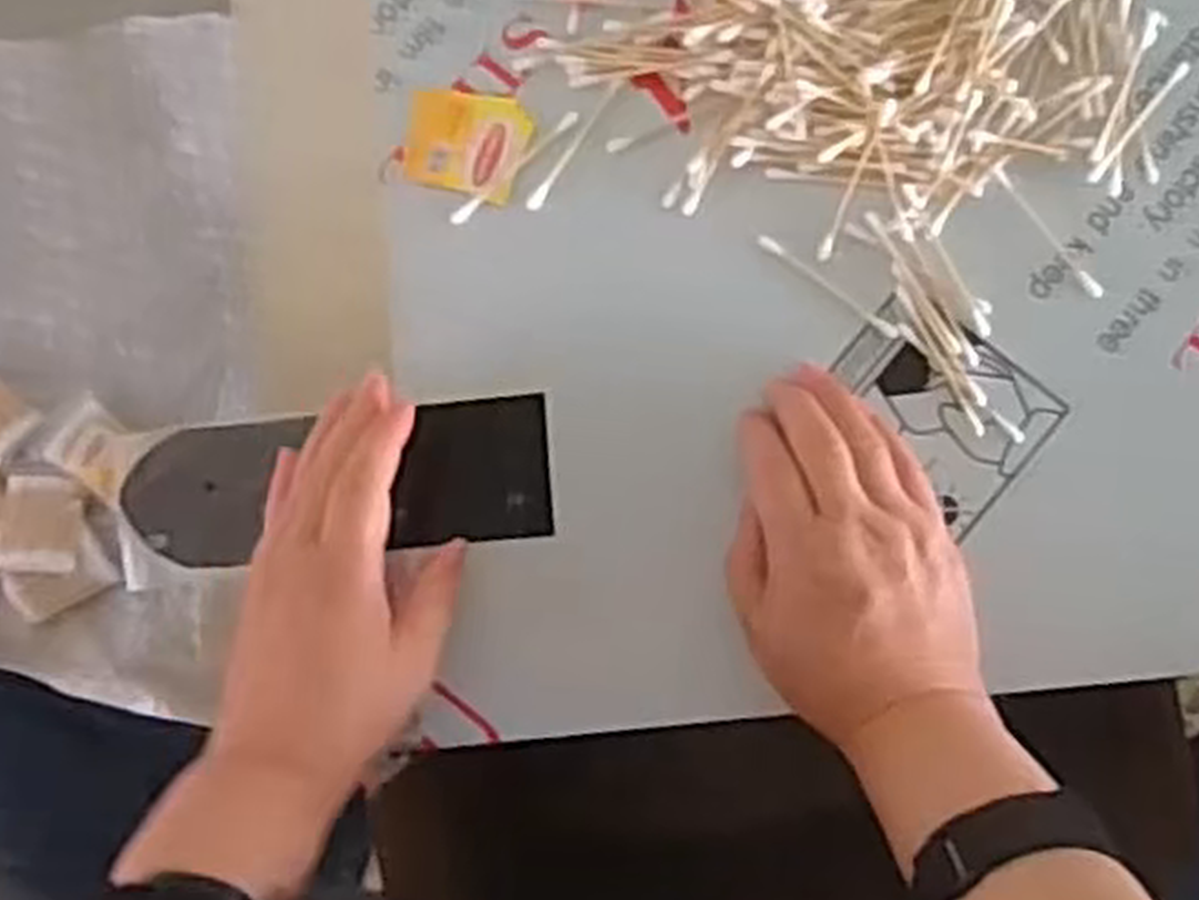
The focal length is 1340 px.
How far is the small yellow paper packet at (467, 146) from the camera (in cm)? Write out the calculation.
Endpoints: (405, 127), (525, 156)
True size: about 5.4 cm
Size in the image = sqrt((525 - 405)^2 + (156 - 127)^2) = 123 px
Distance from the camera = focal length * true size / size in the image = 1340 * 5.4 / 123 = 58.8 cm
